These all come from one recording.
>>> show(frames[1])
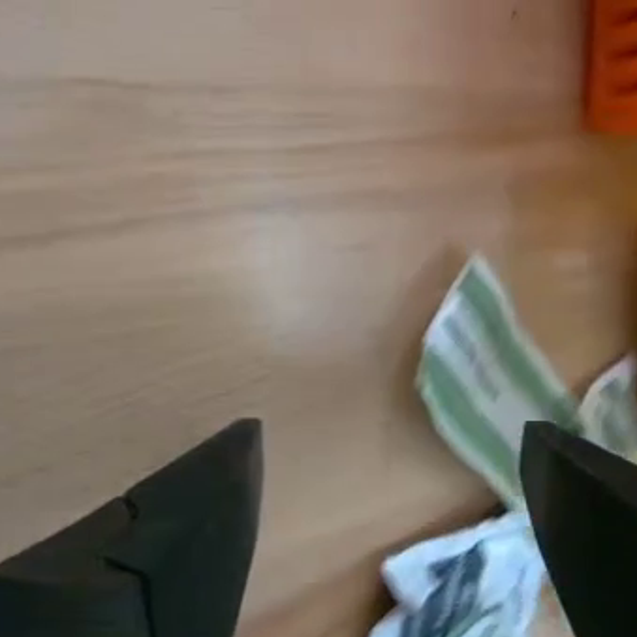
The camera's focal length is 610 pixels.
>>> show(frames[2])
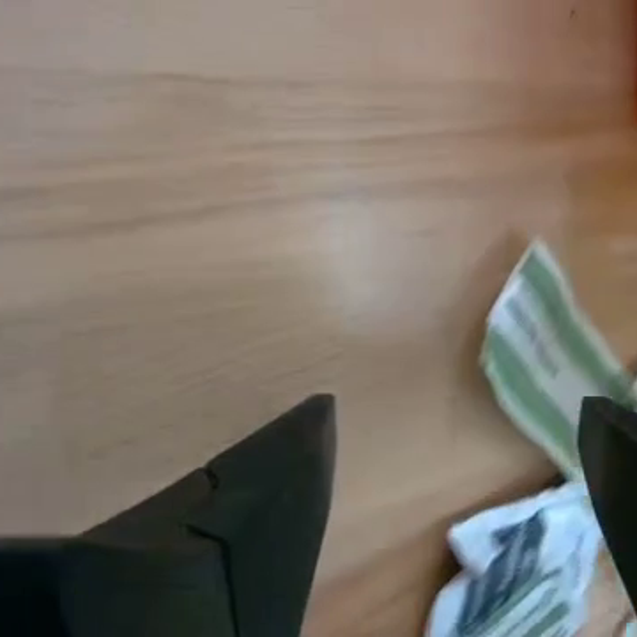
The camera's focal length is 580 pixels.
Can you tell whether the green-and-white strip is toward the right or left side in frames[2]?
Right
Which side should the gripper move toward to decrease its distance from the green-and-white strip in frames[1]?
Right
